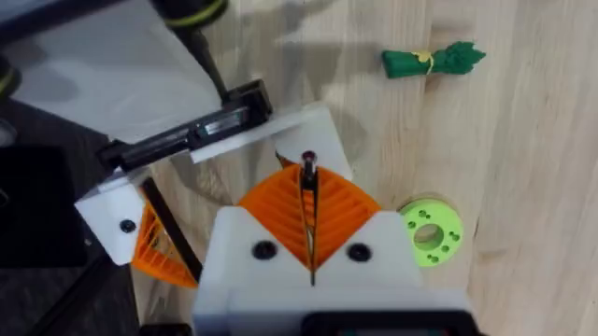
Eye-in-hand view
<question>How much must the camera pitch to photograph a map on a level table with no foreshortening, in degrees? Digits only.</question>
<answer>19</answer>
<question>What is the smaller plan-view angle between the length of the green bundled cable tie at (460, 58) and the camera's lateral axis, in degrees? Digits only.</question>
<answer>3</answer>
